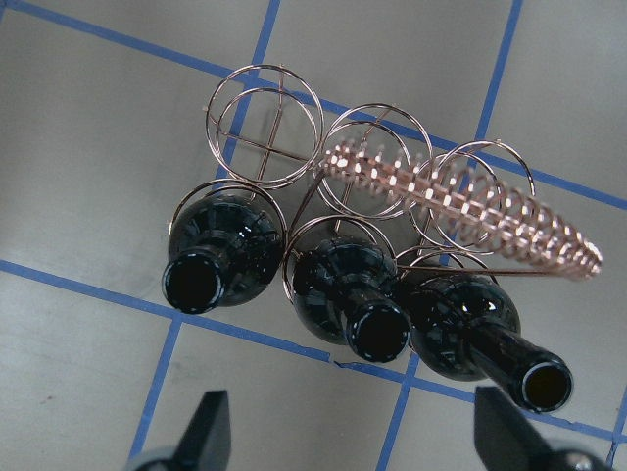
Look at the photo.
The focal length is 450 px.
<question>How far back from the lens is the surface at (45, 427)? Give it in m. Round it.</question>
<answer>~0.43 m</answer>
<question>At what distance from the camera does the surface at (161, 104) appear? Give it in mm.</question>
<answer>~434 mm</answer>
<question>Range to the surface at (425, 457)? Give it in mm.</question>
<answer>~460 mm</answer>
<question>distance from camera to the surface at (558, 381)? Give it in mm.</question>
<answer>~200 mm</answer>
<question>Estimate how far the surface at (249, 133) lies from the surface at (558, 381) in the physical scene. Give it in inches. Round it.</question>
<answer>~13 in</answer>
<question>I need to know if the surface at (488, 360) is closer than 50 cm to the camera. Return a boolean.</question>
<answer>true</answer>
